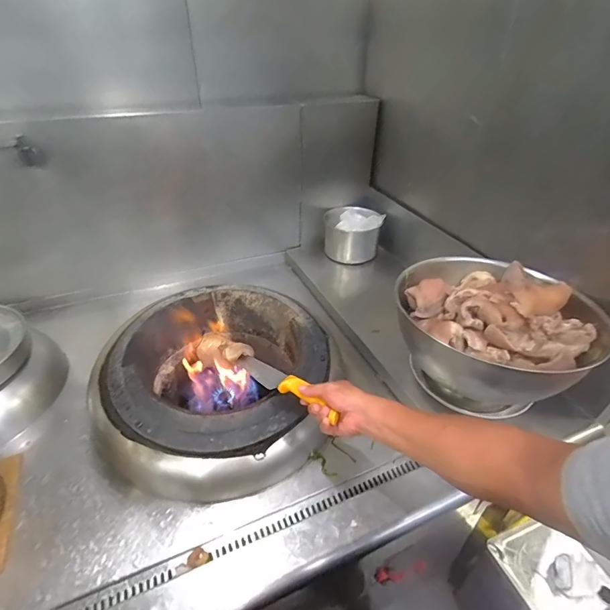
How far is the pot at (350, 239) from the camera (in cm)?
128.1
